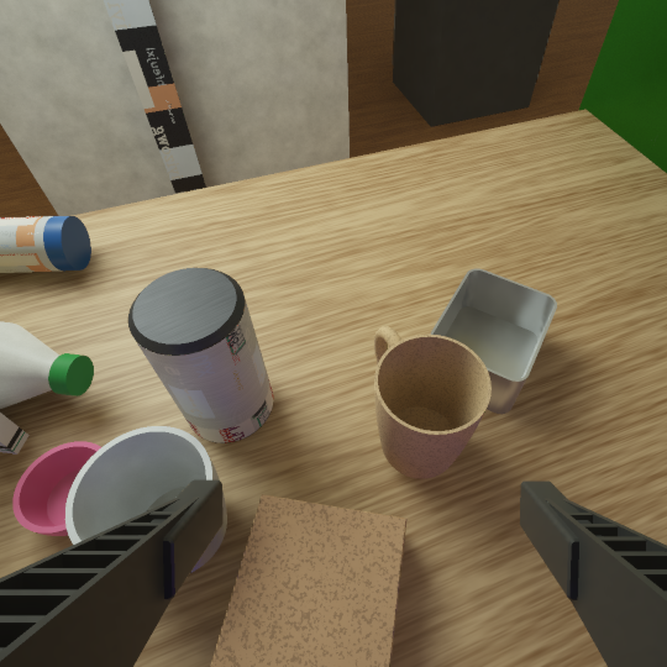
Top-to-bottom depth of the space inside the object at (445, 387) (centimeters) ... 8.2 cm
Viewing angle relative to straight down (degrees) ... 37 deg
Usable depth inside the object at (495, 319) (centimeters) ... 4.6 cm
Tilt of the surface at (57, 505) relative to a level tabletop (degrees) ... 0 deg
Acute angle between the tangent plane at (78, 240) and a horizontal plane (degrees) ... 90 deg
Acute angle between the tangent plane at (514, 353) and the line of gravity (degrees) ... 90 deg
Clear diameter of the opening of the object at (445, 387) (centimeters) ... 6.6 cm
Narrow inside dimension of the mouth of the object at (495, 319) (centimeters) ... 7.2 cm
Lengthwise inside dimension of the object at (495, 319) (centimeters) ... 8.9 cm
